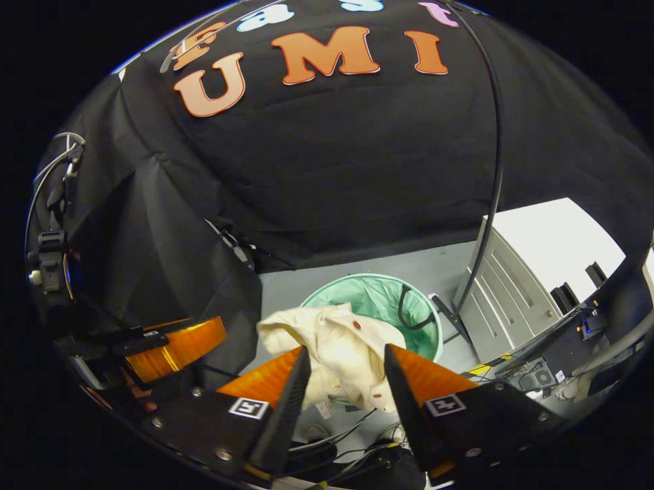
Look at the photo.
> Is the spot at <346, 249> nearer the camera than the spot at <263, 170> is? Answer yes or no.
no
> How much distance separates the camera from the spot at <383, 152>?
about 30.2 in
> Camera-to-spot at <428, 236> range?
about 40.7 in
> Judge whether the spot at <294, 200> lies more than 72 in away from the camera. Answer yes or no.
no
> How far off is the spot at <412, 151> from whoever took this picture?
about 29.7 in
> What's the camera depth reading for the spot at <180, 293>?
about 28.9 in
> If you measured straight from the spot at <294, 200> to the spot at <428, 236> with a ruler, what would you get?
about 27.2 in
